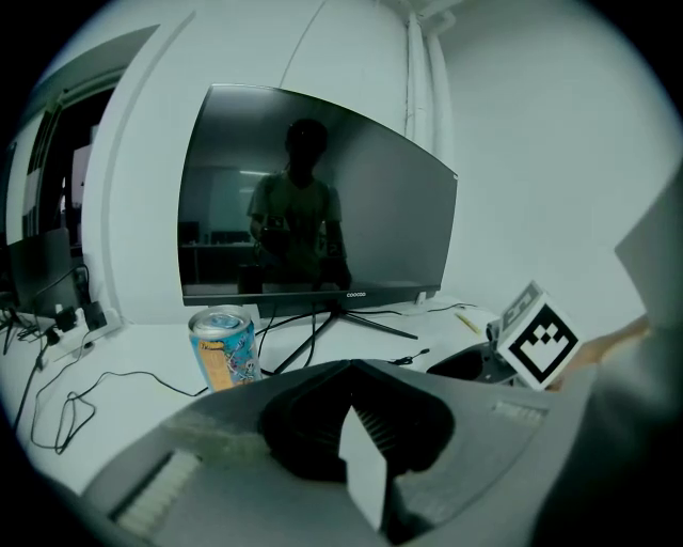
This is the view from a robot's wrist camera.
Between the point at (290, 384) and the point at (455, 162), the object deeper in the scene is the point at (455, 162).
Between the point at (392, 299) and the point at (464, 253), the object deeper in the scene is the point at (464, 253).
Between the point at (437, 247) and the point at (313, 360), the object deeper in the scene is the point at (437, 247).
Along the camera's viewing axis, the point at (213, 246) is 195 mm out.
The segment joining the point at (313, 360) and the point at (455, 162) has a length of 1166 mm.
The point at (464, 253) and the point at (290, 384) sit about 952 mm from each other.
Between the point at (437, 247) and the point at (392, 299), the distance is 231 mm.
